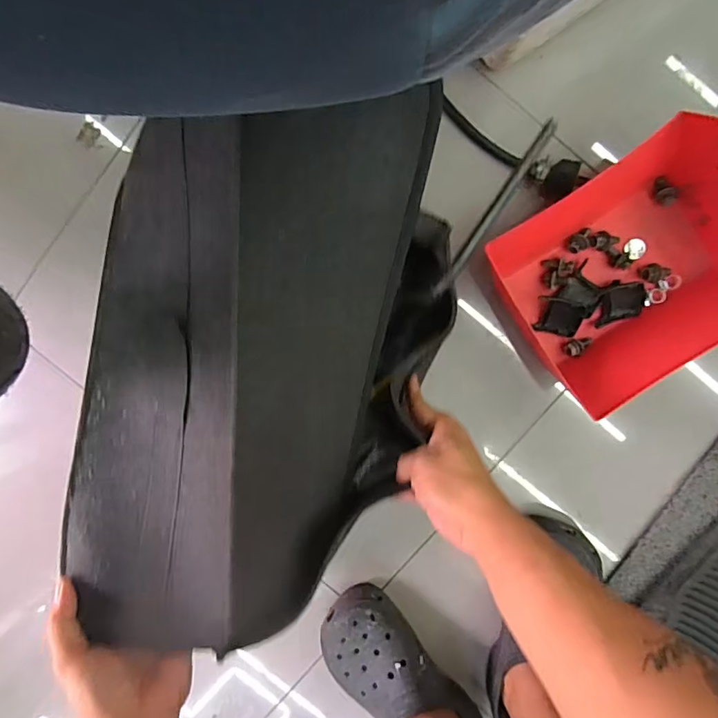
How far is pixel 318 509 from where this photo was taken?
46.8cm

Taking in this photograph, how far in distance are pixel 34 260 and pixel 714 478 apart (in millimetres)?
883

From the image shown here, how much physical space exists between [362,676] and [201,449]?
41.5cm

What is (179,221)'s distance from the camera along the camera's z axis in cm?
36.3

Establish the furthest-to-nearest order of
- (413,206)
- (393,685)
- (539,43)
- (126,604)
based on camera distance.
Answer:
(393,685), (539,43), (126,604), (413,206)

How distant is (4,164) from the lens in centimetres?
64.5

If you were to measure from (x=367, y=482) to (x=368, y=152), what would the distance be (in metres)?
0.301

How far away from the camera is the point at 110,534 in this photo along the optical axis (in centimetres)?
42.1

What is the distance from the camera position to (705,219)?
0.554 metres

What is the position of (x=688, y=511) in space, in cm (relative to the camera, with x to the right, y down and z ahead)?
(39.7, 18.3, 61.5)

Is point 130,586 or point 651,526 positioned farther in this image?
point 651,526

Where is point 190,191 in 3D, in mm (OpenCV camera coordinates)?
(-115, -115, 350)

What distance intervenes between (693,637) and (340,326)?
1.986 feet

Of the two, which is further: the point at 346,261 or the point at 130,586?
the point at 130,586

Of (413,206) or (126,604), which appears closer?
(413,206)

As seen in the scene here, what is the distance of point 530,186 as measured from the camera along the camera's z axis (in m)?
0.579

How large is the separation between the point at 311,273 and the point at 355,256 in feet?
0.124

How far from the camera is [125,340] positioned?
1.345 ft

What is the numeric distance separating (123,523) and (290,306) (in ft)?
0.762

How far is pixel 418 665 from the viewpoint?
2.021ft

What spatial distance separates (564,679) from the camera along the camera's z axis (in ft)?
1.012

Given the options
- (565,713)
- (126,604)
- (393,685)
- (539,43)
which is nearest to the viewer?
(565,713)

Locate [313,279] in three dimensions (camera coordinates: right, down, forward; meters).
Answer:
(-0.033, -0.058, 0.374)
